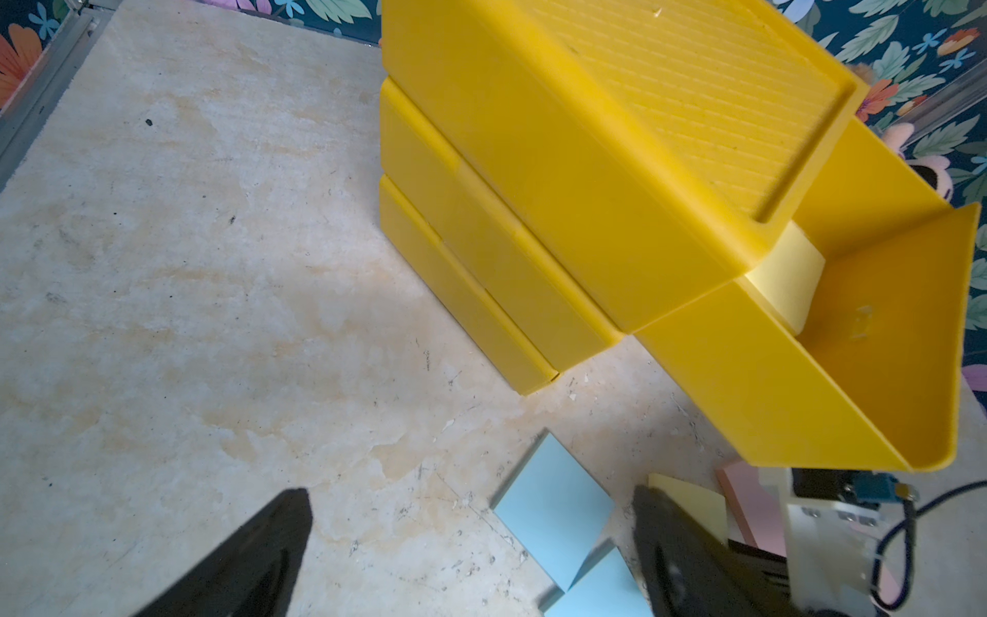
| the light blue sticky note at (x=553, y=508) L-R distance from jaws | 2.4 inches right |
| fingertip advance needed to reach the yellow drawer at (x=553, y=311) | 4.9 inches |
| the light blue sticky note at (x=553, y=508) vert. offset from the gripper's centerline, wrist cam | 6.6 inches down |
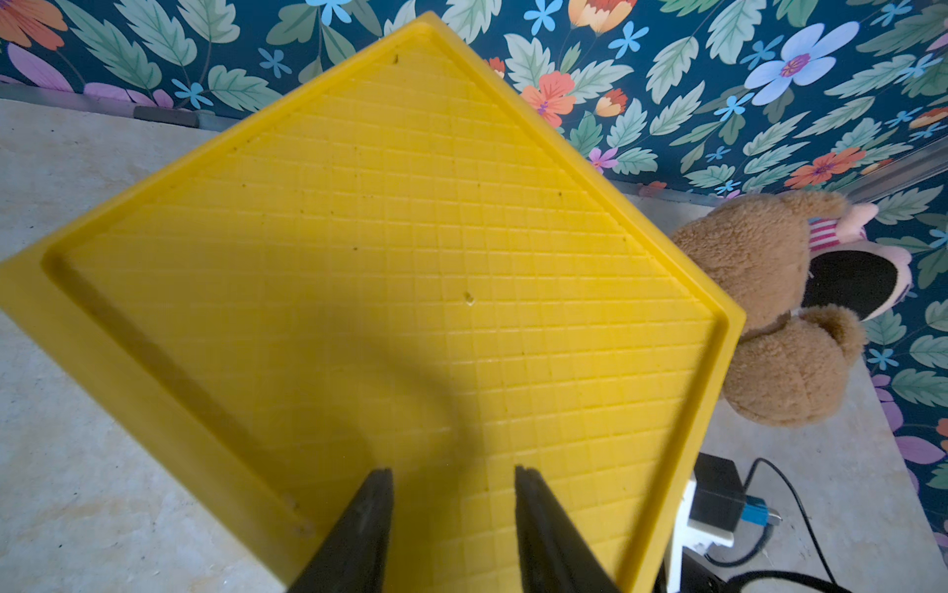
| the brown teddy bear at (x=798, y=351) L-R distance from jaws | 13.6 inches right |
| fingertip advance needed to reach the brown teddy bear | 8.4 inches |
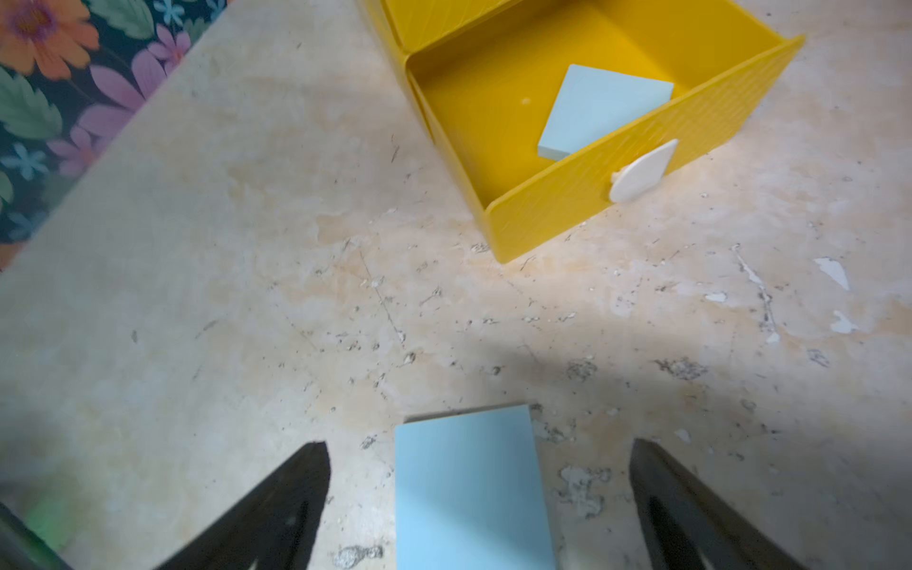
| fingertip advance needed to reach the light blue sticky note at (x=470, y=497) | 1.4 inches |
